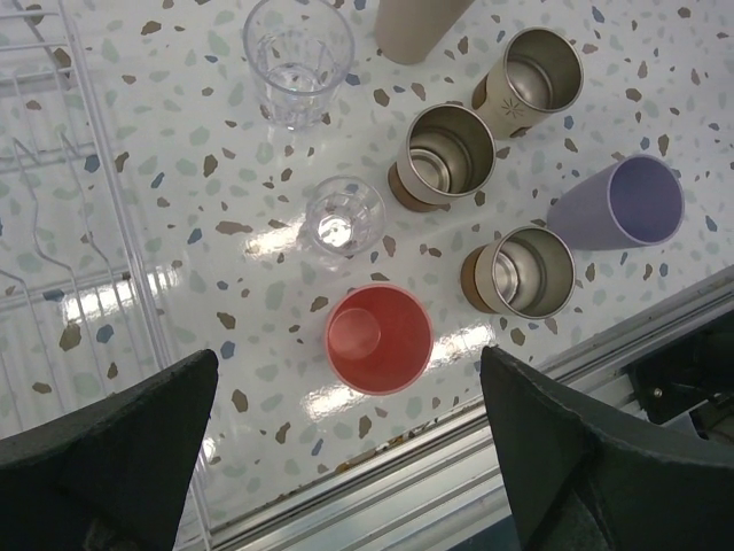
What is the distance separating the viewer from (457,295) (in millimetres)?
440

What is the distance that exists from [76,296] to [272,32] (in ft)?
0.90

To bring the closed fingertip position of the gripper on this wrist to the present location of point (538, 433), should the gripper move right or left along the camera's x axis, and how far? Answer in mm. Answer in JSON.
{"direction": "right", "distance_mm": 43}

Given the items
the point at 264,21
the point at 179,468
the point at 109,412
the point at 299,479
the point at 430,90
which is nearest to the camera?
the point at 109,412

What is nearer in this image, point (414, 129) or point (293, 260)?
point (414, 129)

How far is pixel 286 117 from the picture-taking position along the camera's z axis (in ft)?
1.29

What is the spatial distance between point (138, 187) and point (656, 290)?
0.54 metres

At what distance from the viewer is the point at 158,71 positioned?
0.40 meters

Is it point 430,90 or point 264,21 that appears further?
point 430,90

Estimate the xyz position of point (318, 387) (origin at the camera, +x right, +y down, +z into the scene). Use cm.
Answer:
(-5.1, 9.8, 40.4)

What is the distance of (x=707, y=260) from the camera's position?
1.682 feet

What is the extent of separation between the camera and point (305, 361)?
1.324 ft

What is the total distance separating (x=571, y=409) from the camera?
0.09m

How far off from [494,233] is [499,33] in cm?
21.7

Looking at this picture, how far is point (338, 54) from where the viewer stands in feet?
1.22

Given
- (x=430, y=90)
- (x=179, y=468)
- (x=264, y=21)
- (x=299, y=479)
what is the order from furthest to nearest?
(x=430, y=90) > (x=299, y=479) > (x=264, y=21) > (x=179, y=468)

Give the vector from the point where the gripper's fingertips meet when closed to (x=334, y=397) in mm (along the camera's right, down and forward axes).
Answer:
(-28, 83, 258)

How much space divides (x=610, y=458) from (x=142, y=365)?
1.267ft

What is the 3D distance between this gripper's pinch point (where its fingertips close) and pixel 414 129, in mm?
268

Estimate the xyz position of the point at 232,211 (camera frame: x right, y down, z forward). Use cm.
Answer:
(-12.7, -6.0, 40.0)

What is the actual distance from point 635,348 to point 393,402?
0.27 m

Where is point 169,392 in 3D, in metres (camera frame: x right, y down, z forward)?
(-0.053, 0.029, 0.114)

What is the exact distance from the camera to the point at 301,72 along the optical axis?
0.42 meters

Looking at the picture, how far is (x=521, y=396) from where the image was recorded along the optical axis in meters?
0.11

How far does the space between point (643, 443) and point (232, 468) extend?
0.38 metres

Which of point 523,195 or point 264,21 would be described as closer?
point 264,21

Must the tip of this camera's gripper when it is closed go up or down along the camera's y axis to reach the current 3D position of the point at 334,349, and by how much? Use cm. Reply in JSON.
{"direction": "down", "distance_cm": 3.9}
